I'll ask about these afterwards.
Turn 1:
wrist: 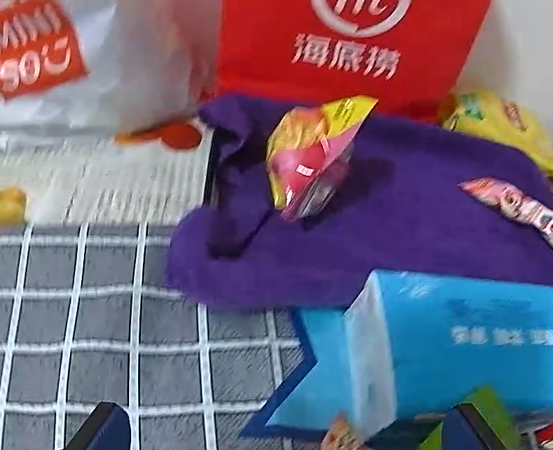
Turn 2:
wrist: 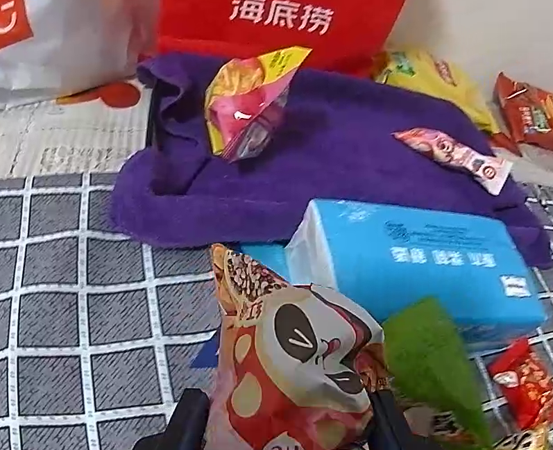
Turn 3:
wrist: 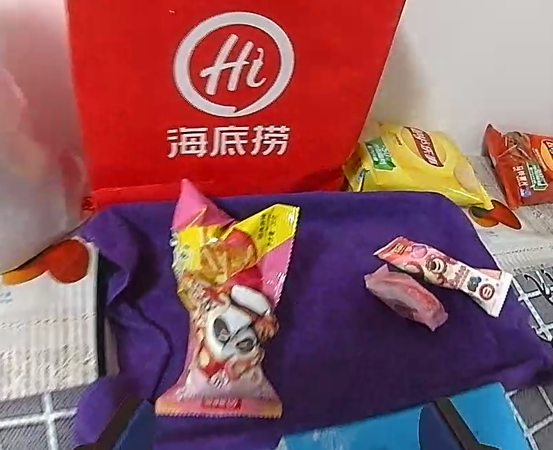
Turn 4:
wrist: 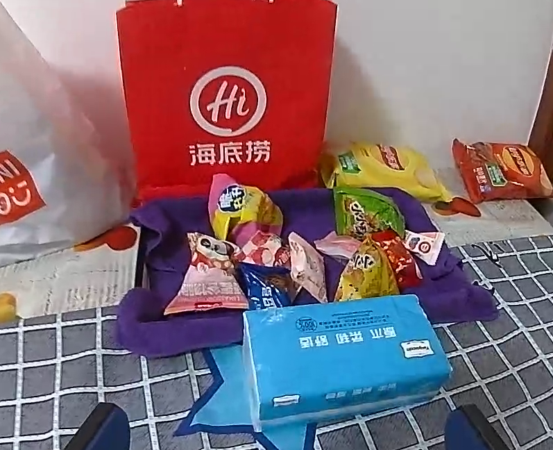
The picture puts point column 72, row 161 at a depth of 0.434 meters.
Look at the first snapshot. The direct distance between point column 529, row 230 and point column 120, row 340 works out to 0.361 meters.
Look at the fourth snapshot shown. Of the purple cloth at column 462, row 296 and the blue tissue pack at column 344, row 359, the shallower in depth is the blue tissue pack.
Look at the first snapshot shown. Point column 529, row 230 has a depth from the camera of 0.356 meters.
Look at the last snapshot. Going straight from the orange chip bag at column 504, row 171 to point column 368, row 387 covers 0.503 meters.
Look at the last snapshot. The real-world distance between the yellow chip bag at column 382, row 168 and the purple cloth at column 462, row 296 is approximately 0.247 meters.
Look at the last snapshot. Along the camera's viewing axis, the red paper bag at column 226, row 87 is 0.454 meters out.
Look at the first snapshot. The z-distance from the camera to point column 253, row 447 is 0.206 meters.
